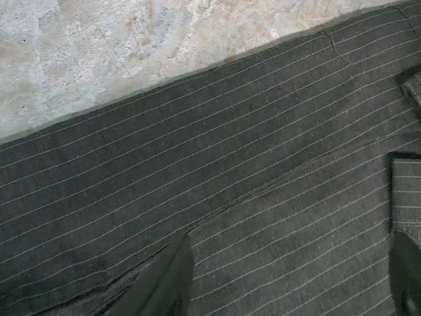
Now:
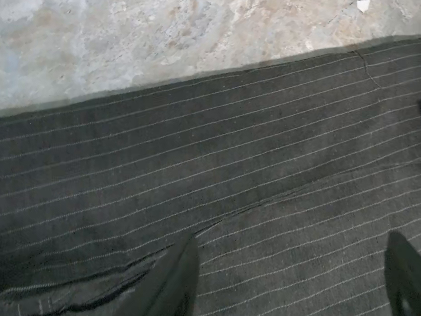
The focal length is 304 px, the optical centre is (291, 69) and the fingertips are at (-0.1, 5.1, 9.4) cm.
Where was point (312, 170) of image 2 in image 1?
[290, 158]
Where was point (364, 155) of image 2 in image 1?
[342, 135]
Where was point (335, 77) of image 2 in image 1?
[303, 61]
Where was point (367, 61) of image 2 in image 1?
[334, 39]
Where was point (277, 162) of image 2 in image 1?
[252, 156]
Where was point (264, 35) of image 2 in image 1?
[227, 30]
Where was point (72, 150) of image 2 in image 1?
[41, 177]
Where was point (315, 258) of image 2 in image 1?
[303, 246]
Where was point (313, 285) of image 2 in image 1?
[304, 274]
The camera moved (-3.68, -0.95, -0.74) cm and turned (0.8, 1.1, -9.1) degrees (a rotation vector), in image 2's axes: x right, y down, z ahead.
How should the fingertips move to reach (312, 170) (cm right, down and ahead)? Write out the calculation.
Same point in image 1: (290, 158)
Lens distortion: small
Corrected for the turn = (290, 158) rotated by (-0.8, -1.1, 9.1) degrees = (270, 161)
Parallax in x = 270 - 312 = -42 px
Pixels from centre = 270 - 291 = -21 px
Depth = (focal length × move right - pixels from centre × move ahead) / parallax = (304 × (-3.68) - (-21) × (-0.74)) / (-42) = (-1118.72 - 15.54) / (-42) = -1134.26 / (-42) = 27.0 cm
Right of the camera ≈ 1.9 cm
Down from the camera ≈ 8.4 cm
Offset = (right, down, depth) - fingertips = (1.9, 8.4, 27.0) - (-0.1, 5.1, 9.4) = (2.0, 3.3, 17.6) cm
Between the fingers? no
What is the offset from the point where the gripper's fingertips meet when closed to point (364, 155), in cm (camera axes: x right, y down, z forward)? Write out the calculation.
Same point in image 1: (342, 135)
Lens distortion: small
Corrected for the turn = (342, 135) rotated by (-0.8, -1.1, 9.1) degrees = (325, 146)
Parallax in x = 325 - 364 = -39 px
Pixels from centre = 325 - 291 = 34 px
Depth = (focal length × move right - pixels from centre × move ahead) / parallax = (304 × (-3.68) - 34 × (-0.74)) / (-39) = (-1118.72 - (-25.16)) / (-39) = -1093.56 / (-39) = 28.0 cm
Right of the camera ≈ 6.7 cm
Down from the camera ≈ 7.3 cm
Offset = (right, down, depth) - fingertips = (6.7, 7.3, 28.0) - (-0.1, 5.1, 9.4) = (6.8, 2.2, 18.6) cm
Between the fingers? no
